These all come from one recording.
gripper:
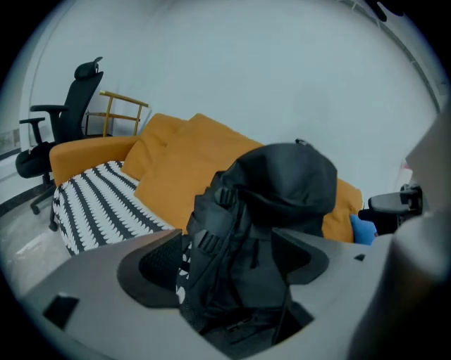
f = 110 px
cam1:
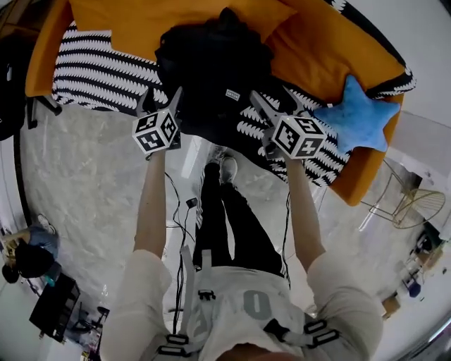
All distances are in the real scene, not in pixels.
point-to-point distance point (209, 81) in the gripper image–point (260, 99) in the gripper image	315 millimetres
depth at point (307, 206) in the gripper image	138 millimetres
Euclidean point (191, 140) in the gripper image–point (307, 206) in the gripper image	317 millimetres
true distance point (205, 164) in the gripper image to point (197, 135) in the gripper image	106 millimetres
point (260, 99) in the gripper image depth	466 millimetres
